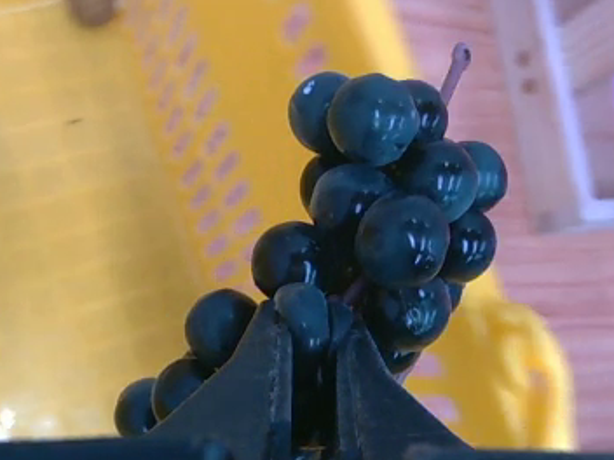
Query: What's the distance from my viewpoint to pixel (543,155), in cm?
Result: 48.5 cm
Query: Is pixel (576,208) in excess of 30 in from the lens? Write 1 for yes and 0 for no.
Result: 0
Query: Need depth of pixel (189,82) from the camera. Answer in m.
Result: 0.350 m
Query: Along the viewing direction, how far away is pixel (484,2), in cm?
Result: 53.3 cm
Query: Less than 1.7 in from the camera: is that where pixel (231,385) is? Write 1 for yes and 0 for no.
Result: 0
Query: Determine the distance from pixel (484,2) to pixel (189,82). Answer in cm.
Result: 28.9 cm
